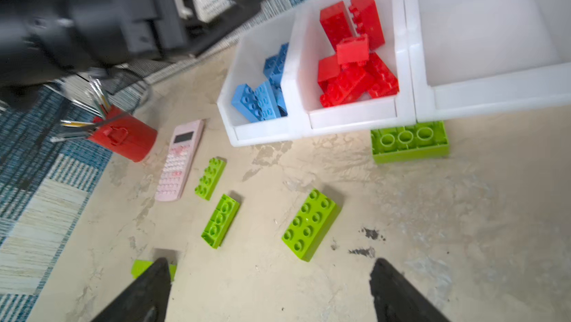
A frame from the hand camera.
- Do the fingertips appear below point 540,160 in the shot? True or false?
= true
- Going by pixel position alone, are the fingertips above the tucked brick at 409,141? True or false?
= false
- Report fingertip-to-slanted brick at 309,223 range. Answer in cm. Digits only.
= 15.5
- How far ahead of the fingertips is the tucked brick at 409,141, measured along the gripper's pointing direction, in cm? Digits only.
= 13.4
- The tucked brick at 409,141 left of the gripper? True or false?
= false
